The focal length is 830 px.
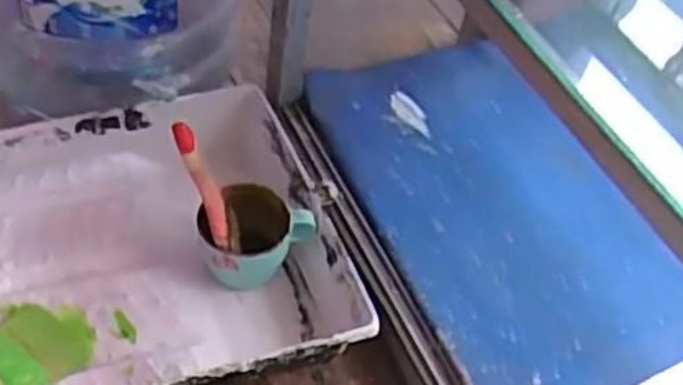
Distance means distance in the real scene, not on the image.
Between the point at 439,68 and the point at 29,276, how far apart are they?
0.471m

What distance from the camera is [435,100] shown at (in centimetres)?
87.5

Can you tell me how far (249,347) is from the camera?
67.0 centimetres

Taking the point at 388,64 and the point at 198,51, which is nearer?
the point at 198,51

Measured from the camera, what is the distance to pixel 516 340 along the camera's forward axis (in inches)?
26.86

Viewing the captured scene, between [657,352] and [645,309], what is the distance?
0.043 m

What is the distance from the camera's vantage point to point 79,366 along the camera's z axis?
24.85 inches

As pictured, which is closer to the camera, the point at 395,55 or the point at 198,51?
the point at 198,51

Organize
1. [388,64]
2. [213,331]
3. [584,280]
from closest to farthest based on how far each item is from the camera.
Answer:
[213,331], [584,280], [388,64]

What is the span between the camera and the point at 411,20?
94.6 cm

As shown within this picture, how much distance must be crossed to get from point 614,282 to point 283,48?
354 millimetres

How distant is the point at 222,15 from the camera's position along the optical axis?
769 millimetres

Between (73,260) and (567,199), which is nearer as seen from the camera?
(73,260)

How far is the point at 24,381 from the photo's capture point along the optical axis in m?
0.578

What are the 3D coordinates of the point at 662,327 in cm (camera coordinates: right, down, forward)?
(26.2, 11.2, 71.2)

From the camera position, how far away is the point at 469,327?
2.233ft

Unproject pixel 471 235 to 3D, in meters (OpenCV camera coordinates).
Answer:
(0.115, 0.039, 0.761)

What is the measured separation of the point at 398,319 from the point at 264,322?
112 mm

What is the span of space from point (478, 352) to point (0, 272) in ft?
1.304

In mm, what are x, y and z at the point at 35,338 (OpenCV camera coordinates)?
(-242, 115, 631)

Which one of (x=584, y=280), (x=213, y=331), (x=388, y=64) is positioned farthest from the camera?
(x=388, y=64)

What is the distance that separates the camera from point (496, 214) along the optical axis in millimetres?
787

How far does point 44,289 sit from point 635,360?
47.9 centimetres
